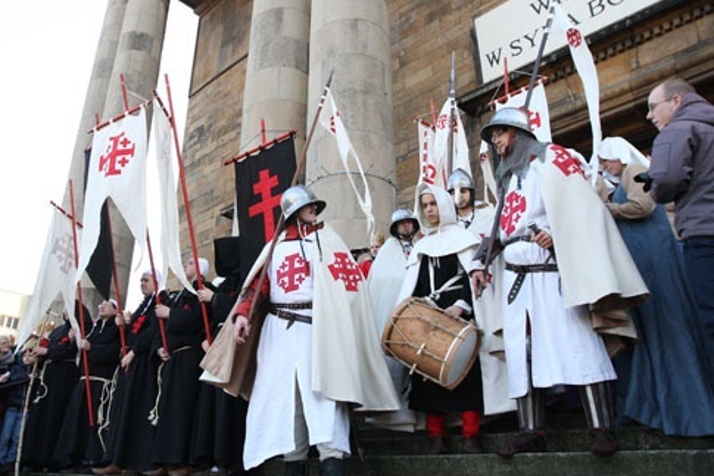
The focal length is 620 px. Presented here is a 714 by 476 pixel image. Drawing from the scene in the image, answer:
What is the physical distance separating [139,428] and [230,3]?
1420 centimetres

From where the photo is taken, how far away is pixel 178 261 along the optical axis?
5.11m

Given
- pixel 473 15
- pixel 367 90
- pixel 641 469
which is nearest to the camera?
pixel 641 469

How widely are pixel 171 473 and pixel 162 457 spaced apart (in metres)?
0.16

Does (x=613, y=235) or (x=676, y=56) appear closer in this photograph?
(x=613, y=235)

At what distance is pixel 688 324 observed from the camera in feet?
12.3

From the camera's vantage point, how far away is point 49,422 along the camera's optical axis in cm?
645

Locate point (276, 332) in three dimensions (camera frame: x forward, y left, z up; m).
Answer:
(3.97, 0.53, -0.61)

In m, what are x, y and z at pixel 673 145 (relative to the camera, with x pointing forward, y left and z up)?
(3.16, -1.53, 0.45)

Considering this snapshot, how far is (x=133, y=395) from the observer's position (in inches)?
220

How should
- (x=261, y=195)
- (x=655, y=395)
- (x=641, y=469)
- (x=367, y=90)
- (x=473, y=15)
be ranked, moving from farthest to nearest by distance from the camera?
(x=473, y=15), (x=367, y=90), (x=261, y=195), (x=655, y=395), (x=641, y=469)

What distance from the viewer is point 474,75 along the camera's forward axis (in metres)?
9.95

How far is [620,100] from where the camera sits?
8.30 meters

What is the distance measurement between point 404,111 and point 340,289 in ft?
23.8

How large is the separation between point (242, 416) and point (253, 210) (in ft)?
6.02

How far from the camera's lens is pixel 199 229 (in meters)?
14.1

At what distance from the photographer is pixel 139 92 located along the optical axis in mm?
12811

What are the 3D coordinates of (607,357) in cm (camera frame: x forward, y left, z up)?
(345, -133, -64)

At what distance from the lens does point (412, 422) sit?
13.9 ft

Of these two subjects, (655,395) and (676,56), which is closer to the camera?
(655,395)

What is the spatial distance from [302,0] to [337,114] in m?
4.38

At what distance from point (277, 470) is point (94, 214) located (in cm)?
303

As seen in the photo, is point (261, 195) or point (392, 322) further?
point (261, 195)
